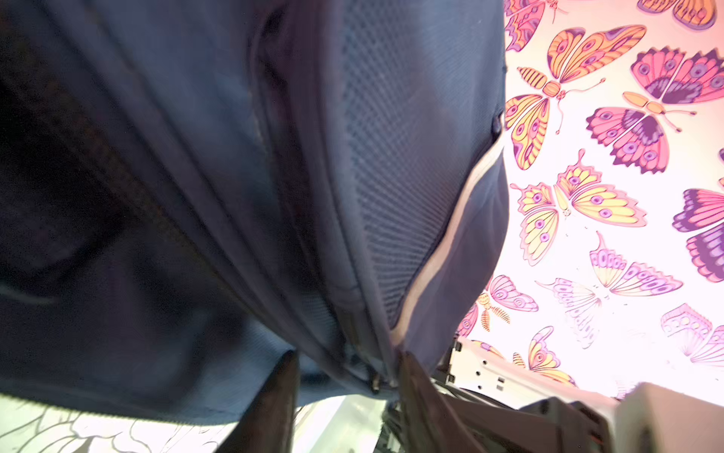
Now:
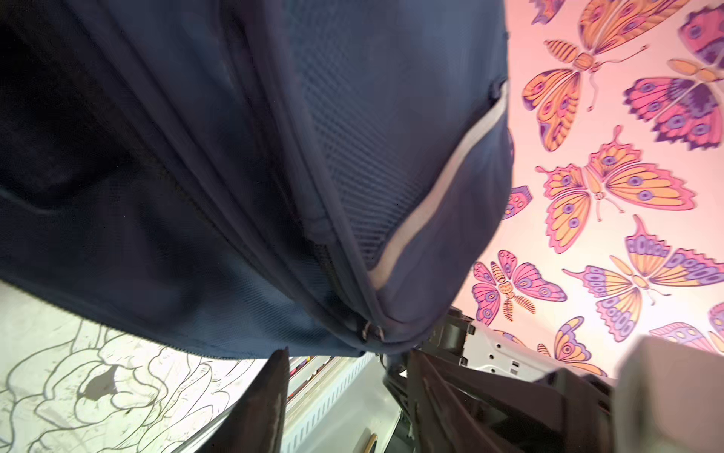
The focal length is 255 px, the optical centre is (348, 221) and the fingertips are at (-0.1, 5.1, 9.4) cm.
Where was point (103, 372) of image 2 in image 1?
[76, 448]
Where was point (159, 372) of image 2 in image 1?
[141, 436]
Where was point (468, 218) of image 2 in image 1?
[471, 255]
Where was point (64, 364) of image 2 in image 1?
[28, 447]
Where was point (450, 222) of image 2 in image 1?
[455, 260]
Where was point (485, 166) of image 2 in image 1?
[487, 201]
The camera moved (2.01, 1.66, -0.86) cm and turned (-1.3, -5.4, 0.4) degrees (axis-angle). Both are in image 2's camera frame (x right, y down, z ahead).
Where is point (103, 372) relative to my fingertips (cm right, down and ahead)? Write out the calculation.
In image 1: (76, 448)
Lens distortion: small
Without the rotation = (76, 448) rotated by (1.3, 5.4, -0.4) degrees = (128, 421)
Shift in y = 421 - 372 = 49 px
Pixels from centre = 421 - 221 = 200 px
Depth = (focal length * move down - pixels from centre * move ahead) / shift = (255 * 1.66 - 200 * (-0.86)) / 49 = (423.3 - (-172)) / 49 = 595.3 / 49 = 12.1 cm
Right of the camera: about -11.7 cm
Down from the camera: about 6.8 cm
Offset = (right, down, depth) - fingertips = (-11.7, 6.8, 12.1) - (-0.1, 5.1, 9.4) = (-11.6, 1.7, 2.7) cm
Between the fingers? no
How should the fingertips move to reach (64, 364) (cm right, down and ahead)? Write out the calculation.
In image 1: (28, 447)
Lens distortion: small
Without the rotation = (28, 447) rotated by (1.3, 5.4, -0.4) degrees = (90, 417)
Shift in y = 417 - 364 = 53 px
Pixels from centre = 417 - 221 = 196 px
Depth = (focal length * move down - pixels from centre * move ahead) / shift = (255 * 1.66 - 196 * (-0.86)) / 53 = (423.3 - (-168.56)) / 53 = 591.86 / 53 = 11.2 cm
Right of the camera: about -12.5 cm
Down from the camera: about 5.9 cm
Offset = (right, down, depth) - fingertips = (-12.5, 5.9, 11.2) - (-0.1, 5.1, 9.4) = (-12.4, 0.8, 1.8) cm
Between the fingers? no
